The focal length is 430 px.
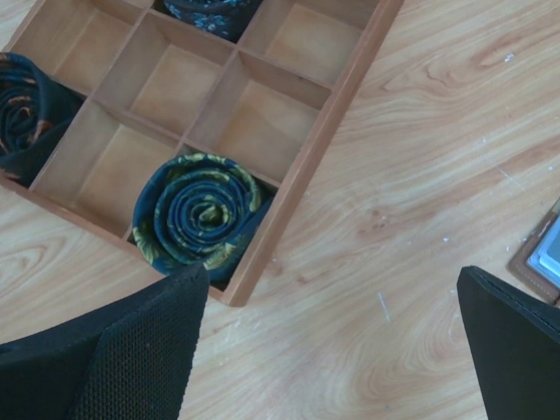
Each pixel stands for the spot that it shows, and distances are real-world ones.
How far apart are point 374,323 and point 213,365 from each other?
0.12 m

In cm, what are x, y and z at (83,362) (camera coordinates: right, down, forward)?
(-3.4, 2.7, 8.1)

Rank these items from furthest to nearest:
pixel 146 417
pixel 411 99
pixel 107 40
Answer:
pixel 107 40, pixel 411 99, pixel 146 417

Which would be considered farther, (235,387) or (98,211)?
(98,211)

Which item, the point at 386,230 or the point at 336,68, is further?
the point at 336,68

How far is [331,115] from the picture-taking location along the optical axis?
31.9cm

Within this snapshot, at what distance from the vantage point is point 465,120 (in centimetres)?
34.3

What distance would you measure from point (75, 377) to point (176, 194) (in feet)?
0.81

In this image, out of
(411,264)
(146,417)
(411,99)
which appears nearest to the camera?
(146,417)

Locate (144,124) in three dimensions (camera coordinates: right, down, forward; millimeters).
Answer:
(-104, -67, 355)

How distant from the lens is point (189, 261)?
0.30m

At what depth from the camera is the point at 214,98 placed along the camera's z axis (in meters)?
0.34

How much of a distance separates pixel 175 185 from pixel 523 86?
0.29 metres

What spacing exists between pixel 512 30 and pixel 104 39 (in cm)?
36.4

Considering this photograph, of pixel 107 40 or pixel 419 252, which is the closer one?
pixel 419 252

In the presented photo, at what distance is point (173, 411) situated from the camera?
0.405 ft

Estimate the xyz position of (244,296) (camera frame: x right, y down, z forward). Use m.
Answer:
(-0.025, 0.063, 0.324)

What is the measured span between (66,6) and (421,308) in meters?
0.39

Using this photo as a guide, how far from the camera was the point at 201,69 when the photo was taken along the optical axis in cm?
38.9

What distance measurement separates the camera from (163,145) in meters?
0.38

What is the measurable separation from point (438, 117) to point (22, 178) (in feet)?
1.06

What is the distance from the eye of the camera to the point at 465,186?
0.33m

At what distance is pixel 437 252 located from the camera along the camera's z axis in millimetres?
323
